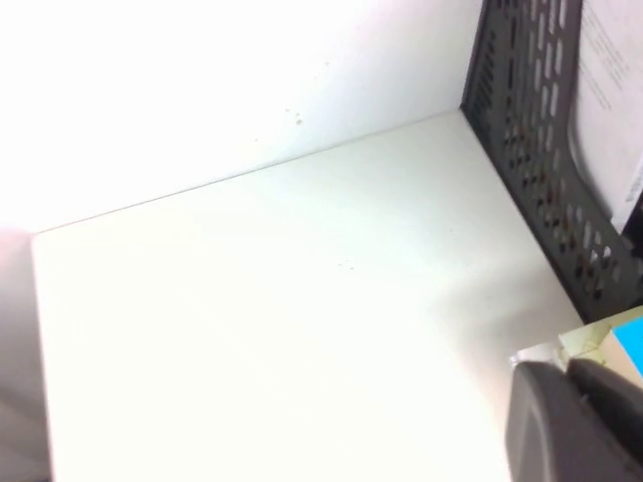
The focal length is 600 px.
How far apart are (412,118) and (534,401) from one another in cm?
58.2

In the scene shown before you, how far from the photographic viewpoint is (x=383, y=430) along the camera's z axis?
49.6 cm

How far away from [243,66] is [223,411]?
293mm

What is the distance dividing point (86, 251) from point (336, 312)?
257 mm

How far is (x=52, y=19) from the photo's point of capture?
0.43m

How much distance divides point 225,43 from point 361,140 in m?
0.21

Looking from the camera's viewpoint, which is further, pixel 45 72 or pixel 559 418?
pixel 45 72

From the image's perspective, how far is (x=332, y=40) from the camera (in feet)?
1.73

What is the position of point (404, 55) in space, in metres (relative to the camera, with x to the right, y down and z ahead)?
(0.081, -0.181, 0.569)

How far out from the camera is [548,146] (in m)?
0.51

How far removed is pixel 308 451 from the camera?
49.2 cm

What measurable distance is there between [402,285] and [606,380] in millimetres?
466

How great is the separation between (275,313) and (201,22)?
25.5cm

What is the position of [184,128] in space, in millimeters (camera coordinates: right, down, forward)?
(-121, -110, 554)

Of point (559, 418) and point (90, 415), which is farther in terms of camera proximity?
point (90, 415)

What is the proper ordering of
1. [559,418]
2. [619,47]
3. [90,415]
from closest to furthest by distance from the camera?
[559,418] < [619,47] < [90,415]

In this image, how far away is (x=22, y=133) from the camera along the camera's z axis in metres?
0.50

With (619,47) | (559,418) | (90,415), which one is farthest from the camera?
(90,415)

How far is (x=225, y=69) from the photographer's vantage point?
515 mm

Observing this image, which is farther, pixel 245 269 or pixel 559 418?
pixel 245 269

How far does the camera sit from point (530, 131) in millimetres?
528

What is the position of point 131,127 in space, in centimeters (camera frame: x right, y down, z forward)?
(-16.3, -10.7, 53.4)

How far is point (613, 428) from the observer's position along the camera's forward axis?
85mm
